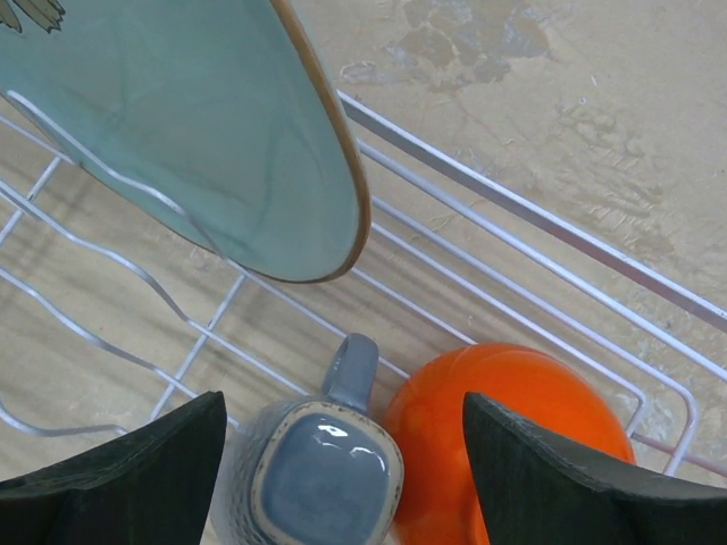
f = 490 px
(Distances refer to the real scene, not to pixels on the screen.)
Can you estimate how far the spot at pixel (x=249, y=127) is from the spot at pixel (x=581, y=351)?
20.3cm
what's the real distance the spot at pixel (x=377, y=265) to the spot at pixel (x=599, y=379)
12.8cm
please estimate depth for the spot at pixel (x=249, y=127)
14.1cm
Tell me the distance from the viewpoint to the spot at pixel (x=377, y=265).
25.8cm
please estimate depth for the spot at pixel (x=581, y=351)
25.6cm
Depth reading at the spot at pixel (x=599, y=379)?
25.5cm
